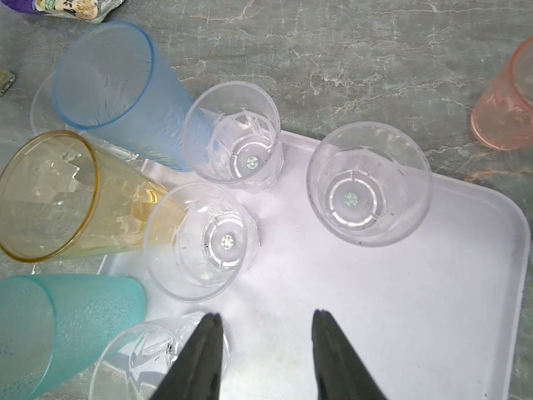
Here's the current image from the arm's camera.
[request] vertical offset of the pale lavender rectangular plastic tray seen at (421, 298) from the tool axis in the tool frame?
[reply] 11.5 cm down
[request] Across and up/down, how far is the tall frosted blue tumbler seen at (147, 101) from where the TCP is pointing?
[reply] 8.4 cm left and 4.5 cm up
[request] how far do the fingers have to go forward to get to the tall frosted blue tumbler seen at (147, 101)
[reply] ~12.4 cm
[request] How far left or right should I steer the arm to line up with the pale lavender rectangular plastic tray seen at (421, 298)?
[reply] 13.9 cm right
